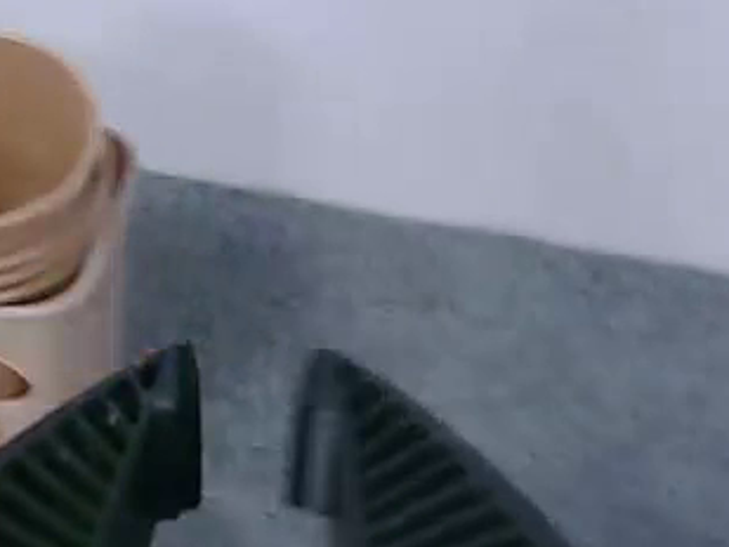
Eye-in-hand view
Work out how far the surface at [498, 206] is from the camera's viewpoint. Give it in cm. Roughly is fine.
53 cm.
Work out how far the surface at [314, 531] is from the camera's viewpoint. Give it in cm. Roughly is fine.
42 cm.
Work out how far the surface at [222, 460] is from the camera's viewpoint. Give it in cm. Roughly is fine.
43 cm.
